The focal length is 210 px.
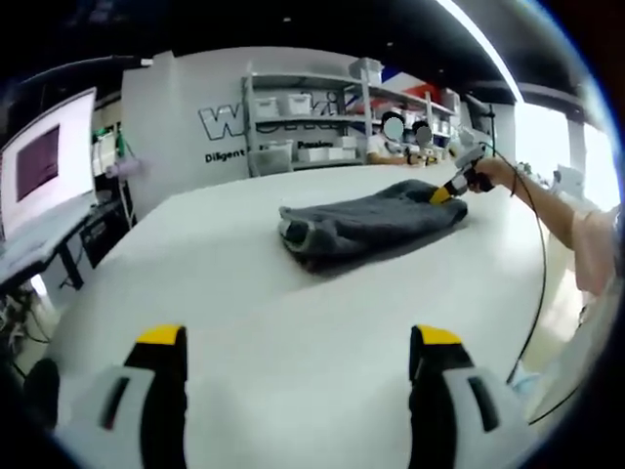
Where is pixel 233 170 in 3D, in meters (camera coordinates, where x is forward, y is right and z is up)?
(2.464, -0.956, 0.832)

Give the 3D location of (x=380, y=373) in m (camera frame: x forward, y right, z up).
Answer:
(0.115, 0.053, -0.100)

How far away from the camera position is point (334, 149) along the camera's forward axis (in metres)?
2.36

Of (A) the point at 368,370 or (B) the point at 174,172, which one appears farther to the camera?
(B) the point at 174,172

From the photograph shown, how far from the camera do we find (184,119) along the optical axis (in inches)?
75.31

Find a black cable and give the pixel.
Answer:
[544, 277]

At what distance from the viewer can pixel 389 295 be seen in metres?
0.19

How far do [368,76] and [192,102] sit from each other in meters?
2.39

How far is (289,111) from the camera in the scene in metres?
1.89

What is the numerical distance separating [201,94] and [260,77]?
839 mm

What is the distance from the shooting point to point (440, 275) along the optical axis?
20.7 cm

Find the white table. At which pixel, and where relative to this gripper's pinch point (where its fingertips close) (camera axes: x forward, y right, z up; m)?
(244, 293), offset (0.088, -0.066, -0.015)

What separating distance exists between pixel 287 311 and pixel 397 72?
15.916 ft

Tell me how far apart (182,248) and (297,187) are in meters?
0.48

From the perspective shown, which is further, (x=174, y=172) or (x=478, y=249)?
(x=174, y=172)

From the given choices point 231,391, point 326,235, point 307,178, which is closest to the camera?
point 231,391

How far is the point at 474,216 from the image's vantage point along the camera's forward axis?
0.37 metres

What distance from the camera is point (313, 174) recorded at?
97.8cm

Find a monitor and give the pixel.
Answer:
(44, 161)

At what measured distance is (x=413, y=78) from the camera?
313.6 centimetres

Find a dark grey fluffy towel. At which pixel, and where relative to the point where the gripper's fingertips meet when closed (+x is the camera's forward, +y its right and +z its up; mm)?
(371, 225), offset (129, 85, 62)
